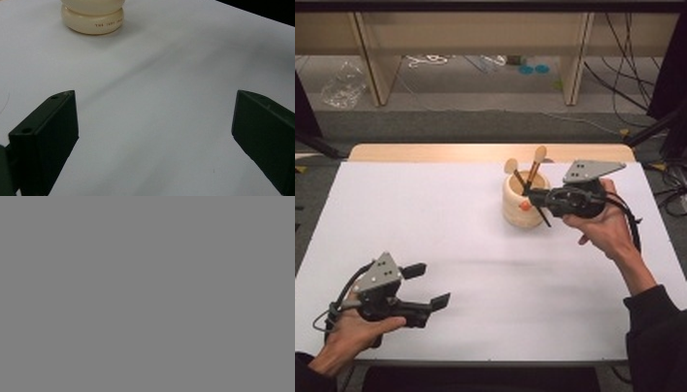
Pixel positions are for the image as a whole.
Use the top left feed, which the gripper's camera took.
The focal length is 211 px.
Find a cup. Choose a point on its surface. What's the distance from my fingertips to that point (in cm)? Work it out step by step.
Where the fingertips would meet: pixel (156, 101), depth ≈ 11.4 cm
Cup: pixel (93, 0), depth ≈ 29.2 cm
Forward = object depth - fingertip depth = 29.2 - 11.4 = 17.8 cm
Right of the fingertips ≈ -7.2 cm
Down from the fingertips ≈ -12.8 cm
Straight-line distance = √(forward² + right² + down²) = √(17.8² + (-7.2)² + (-12.8)²) = 23.1 cm
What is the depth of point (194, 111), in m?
0.25
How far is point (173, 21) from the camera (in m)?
0.41
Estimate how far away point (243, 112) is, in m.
0.09
